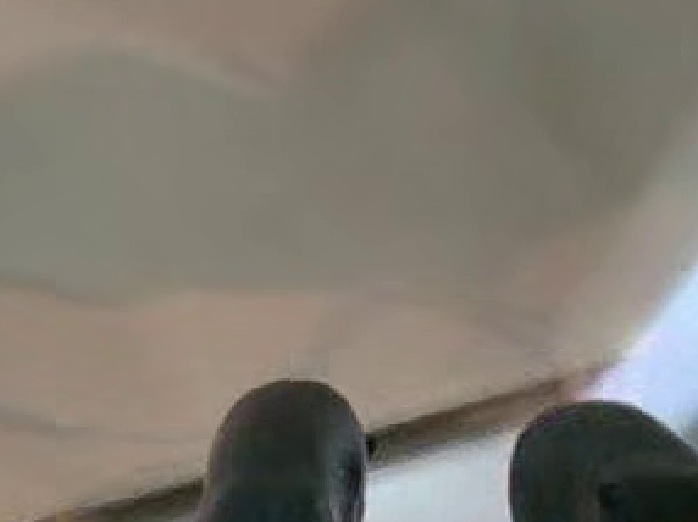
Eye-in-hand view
Question: Say the depth of the surface at column 665, row 264. (Unit: meters) Number only.
Answer: 0.631

Question: How much is the distance from the surface at column 628, row 506 to the surface at column 89, row 64? (Unit: meters) Number only.
Answer: 0.292

Question: Is the distance from the camera to the surface at column 89, row 64 smaller than the distance from the camera to the surface at column 628, row 506? Reply YES or NO.
Answer: NO.

Question: The surface at column 682, row 520 — depth? (Unit: meters) Number only.
Answer: 0.069

